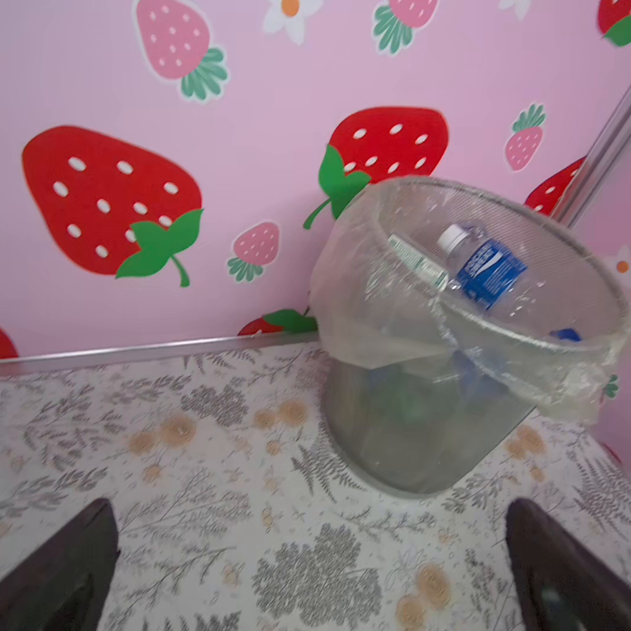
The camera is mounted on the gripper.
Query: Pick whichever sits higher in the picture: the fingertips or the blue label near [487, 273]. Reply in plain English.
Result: In the picture, the blue label near [487, 273] appears higher than the fingertips.
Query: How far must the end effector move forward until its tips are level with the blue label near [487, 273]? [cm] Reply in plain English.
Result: Roughly 32.3 centimetres.
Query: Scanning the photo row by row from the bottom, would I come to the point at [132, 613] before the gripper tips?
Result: Yes.
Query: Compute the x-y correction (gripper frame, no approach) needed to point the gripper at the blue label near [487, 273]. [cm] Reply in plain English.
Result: Shift 18.0 centimetres right and 9.1 centimetres down.
